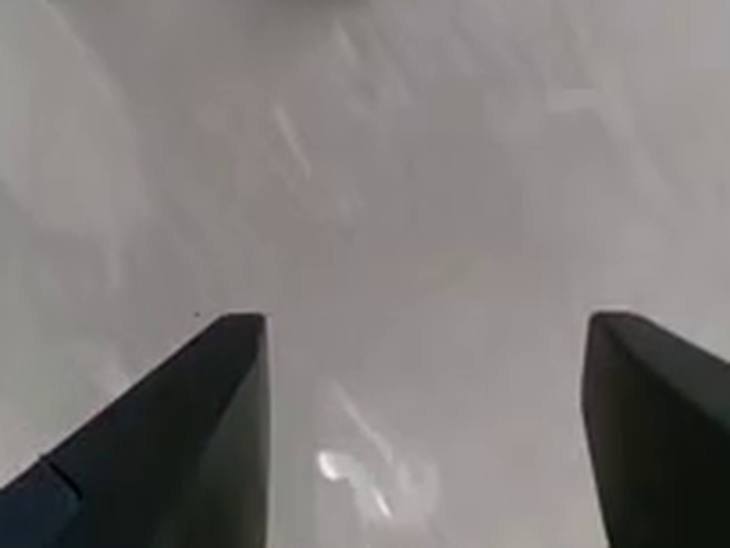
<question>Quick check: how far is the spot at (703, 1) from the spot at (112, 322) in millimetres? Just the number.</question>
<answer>139</answer>
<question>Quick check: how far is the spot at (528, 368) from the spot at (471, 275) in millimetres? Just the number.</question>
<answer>23</answer>
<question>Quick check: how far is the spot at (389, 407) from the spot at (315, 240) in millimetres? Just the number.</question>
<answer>38</answer>
